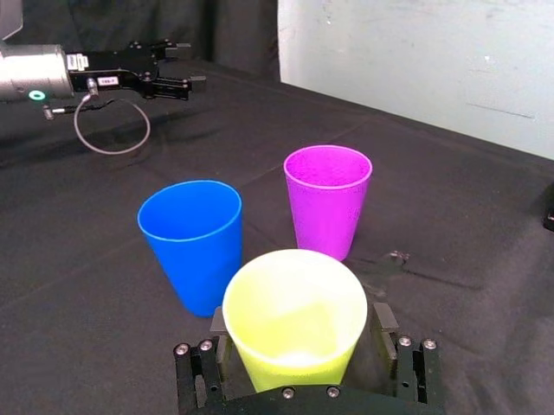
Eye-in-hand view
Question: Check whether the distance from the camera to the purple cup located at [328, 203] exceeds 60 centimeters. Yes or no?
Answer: no

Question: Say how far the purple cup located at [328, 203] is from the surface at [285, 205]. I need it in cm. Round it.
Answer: about 12 centimeters

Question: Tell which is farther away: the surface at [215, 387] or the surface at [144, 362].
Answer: the surface at [144, 362]

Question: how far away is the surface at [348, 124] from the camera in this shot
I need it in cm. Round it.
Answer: about 51 centimeters

